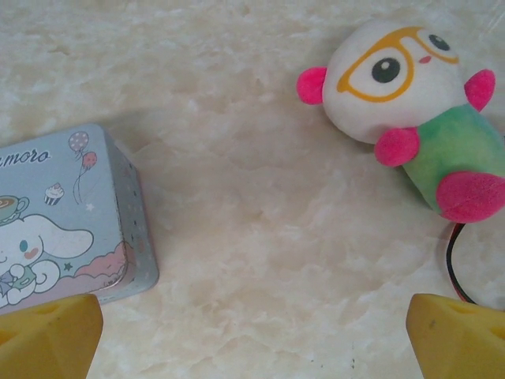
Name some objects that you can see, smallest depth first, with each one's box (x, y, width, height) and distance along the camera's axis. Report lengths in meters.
1. light blue tin box: [0, 124, 159, 190]; 0.214 m
2. plush panda toy: [297, 20, 208, 203]; 0.243 m

